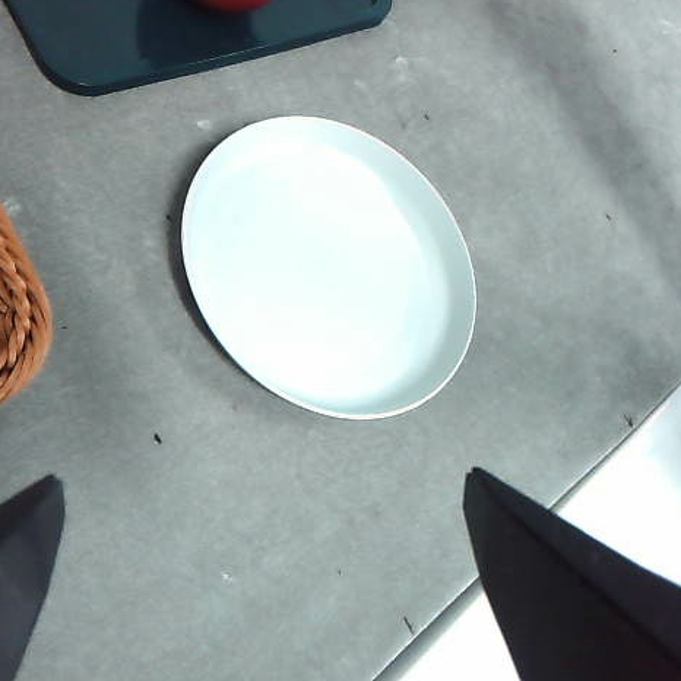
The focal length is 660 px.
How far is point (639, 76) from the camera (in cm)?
59.5
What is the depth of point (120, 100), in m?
0.38
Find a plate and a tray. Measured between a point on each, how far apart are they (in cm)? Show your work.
Plate: pixel (329, 265), depth ≈ 39.5 cm
Tray: pixel (154, 38), depth ≈ 40.1 cm
Offset in the image plane ≈ 17.2 cm
Depth offset = 40.1 − 39.5 = 0.6 cm
Total distance = √(offset in the image plane² + depth offset²) = √(17.2² + 0.6²) = 17.2 cm
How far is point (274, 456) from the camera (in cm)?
34.5
